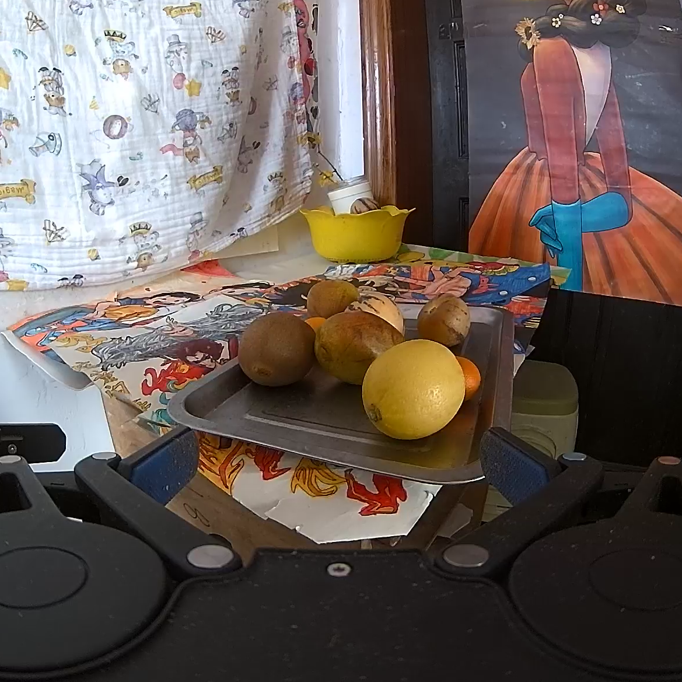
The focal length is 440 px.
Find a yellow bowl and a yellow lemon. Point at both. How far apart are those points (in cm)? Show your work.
Yellow bowl: pixel (345, 238), depth ≈ 76.9 cm
Yellow lemon: pixel (413, 388), depth ≈ 22.1 cm
Offset across the image ≈ 18.9 cm
Depth offset = 76.9 - 22.1 = 54.8 cm
Distance = √(offset across the image² + depth offset²) = √(18.9² + 54.8²) = 58.0 cm
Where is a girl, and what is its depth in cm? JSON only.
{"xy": [624, 235], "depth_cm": 86.2}
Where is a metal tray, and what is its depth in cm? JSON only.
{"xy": [316, 417], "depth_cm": 27.0}
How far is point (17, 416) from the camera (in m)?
0.459
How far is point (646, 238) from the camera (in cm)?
83.6
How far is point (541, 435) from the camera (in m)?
0.819
